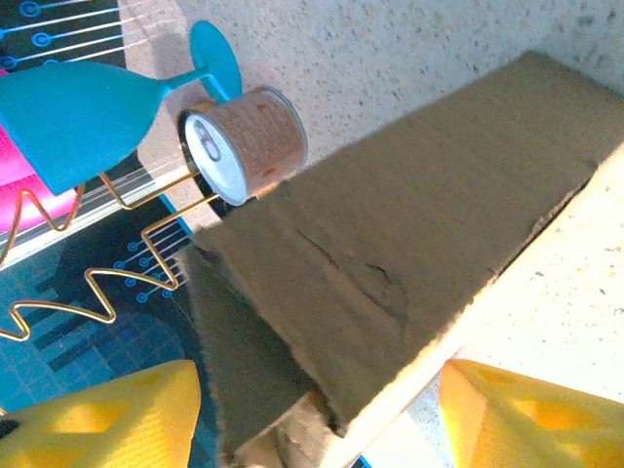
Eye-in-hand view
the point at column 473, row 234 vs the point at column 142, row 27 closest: The point at column 473, row 234
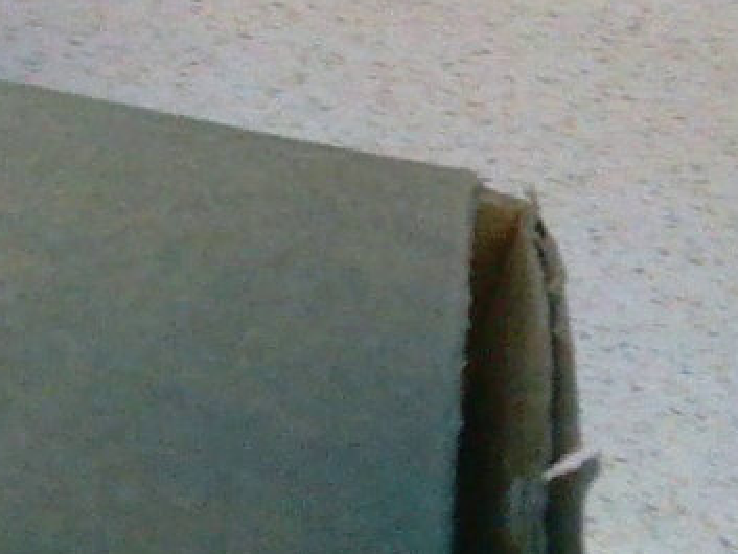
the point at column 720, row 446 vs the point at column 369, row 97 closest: The point at column 720, row 446
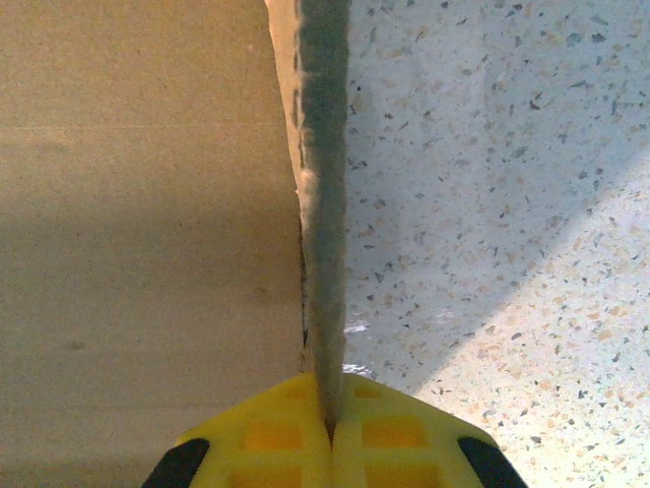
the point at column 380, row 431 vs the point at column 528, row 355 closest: The point at column 380, row 431
